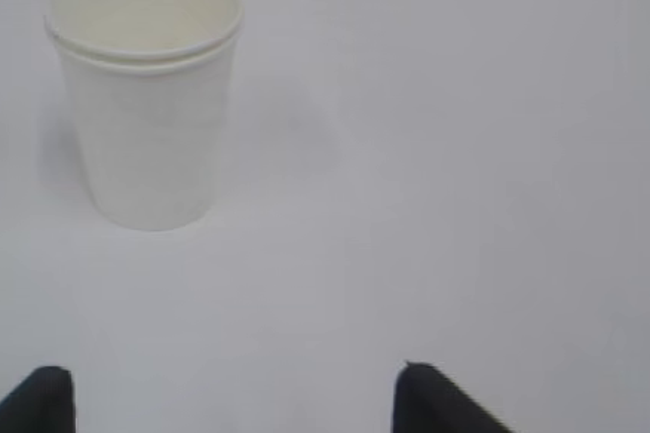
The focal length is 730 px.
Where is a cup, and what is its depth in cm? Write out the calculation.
Pixel: (143, 33)
Opposite edges: (65, 81), (224, 107)
Size in the image = sqrt((224 - 65)^2 + (107 - 81)^2) = 161 px
True size ≈ 5.9 cm
Depth = focal length * true size / size in the image = 730 * 5.9 / 161 = 26.8 cm
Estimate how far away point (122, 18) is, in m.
0.28
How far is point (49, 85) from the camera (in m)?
0.39
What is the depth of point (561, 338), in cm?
26.5
